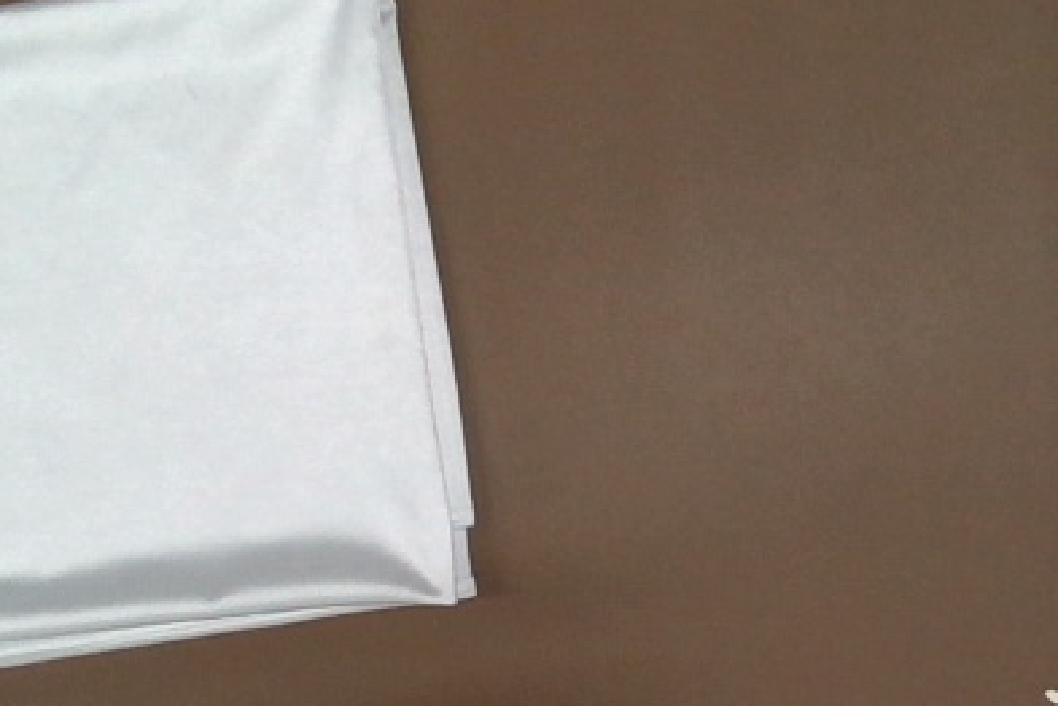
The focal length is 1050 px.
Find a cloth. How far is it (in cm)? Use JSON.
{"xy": [87, 375], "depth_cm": 56.8}
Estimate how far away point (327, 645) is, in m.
0.572
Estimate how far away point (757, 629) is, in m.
0.563
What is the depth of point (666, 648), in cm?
56.6
